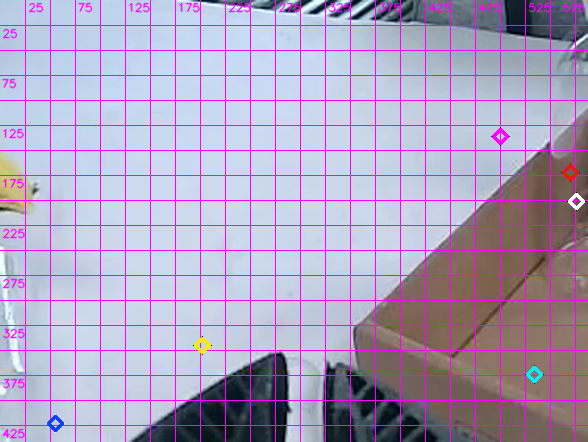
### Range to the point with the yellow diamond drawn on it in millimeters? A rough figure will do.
approximately 313 mm

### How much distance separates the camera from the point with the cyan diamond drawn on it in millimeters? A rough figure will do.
approximately 279 mm

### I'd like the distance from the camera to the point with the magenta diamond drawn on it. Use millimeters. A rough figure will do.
approximately 415 mm

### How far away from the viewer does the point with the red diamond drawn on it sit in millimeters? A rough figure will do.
approximately 297 mm

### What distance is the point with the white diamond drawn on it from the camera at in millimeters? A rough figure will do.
approximately 306 mm

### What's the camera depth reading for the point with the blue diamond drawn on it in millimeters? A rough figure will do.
approximately 293 mm

